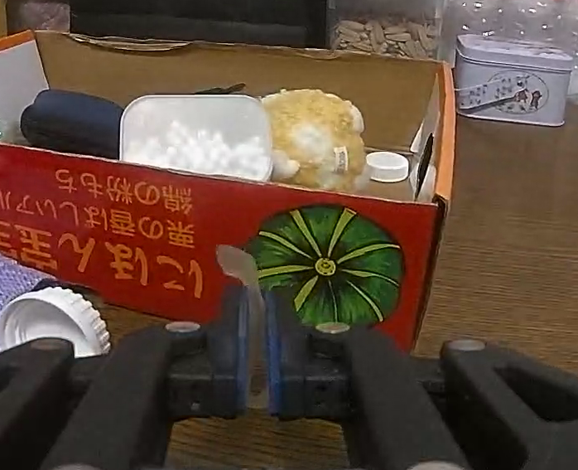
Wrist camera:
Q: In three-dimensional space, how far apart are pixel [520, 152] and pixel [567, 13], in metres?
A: 0.202
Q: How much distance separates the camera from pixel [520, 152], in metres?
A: 0.459
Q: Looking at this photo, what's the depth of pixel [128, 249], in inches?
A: 9.5
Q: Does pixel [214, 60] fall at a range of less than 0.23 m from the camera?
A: No.
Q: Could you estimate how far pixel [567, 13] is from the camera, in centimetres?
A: 54.7
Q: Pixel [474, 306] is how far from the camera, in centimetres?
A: 27.6
